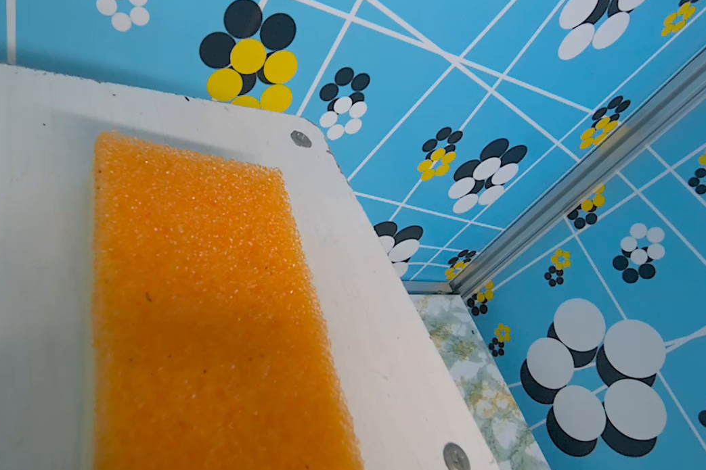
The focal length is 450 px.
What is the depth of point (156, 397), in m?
0.11
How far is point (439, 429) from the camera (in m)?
0.17
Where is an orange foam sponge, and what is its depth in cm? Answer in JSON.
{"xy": [224, 425], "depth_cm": 11.3}
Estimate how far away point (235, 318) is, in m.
0.13
